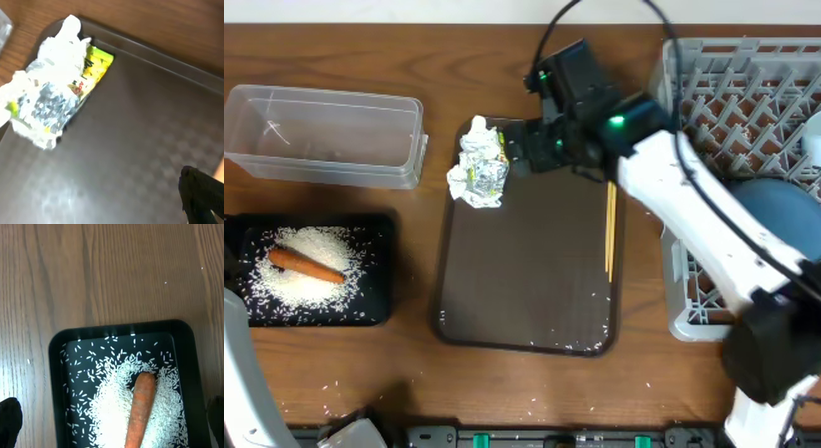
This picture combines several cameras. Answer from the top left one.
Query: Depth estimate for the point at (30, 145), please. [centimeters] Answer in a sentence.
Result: Looking through the camera, the point at (30, 145) is about 26.9 cm away.
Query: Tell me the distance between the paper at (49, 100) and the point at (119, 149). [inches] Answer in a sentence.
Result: The 3D distance between the paper at (49, 100) and the point at (119, 149) comes to 4.2 in.
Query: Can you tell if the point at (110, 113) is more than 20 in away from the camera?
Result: no
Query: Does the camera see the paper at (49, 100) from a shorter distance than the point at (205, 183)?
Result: no
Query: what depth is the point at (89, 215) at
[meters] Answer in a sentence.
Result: The estimated depth of the point at (89, 215) from the camera is 0.259 m.
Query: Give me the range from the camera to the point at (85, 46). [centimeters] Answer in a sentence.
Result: From where the picture was taken, the point at (85, 46) is about 25.6 cm away.
